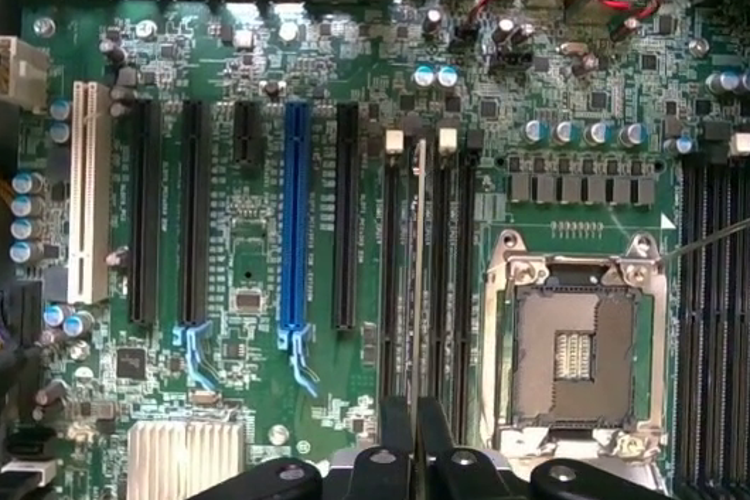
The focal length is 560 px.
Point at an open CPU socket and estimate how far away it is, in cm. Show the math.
Pixel: (576, 340)
Opposite edges: (480, 355), (663, 361)
Apparent size = √((663 − 480)² + (361 − 355)²) = 183 px
Real size ≈ 7.7 cm
Depth = focal length × real size / apparent size = 560 × 7.7 / 183 = 23.6 cm
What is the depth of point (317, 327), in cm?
23.0
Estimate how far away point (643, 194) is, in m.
0.225
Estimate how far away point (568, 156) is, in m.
0.231
